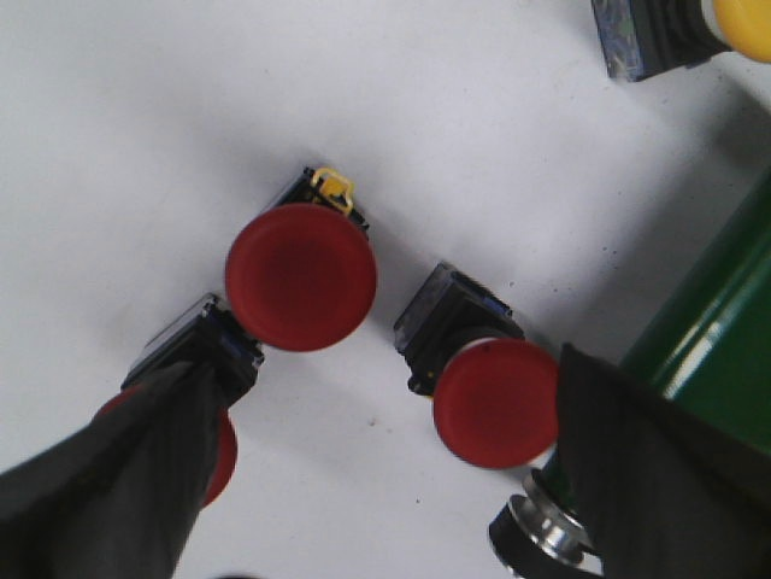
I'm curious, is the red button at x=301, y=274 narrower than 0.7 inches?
No
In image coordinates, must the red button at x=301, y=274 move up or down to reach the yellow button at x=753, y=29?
Up
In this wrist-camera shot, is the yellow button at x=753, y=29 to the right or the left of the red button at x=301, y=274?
Right
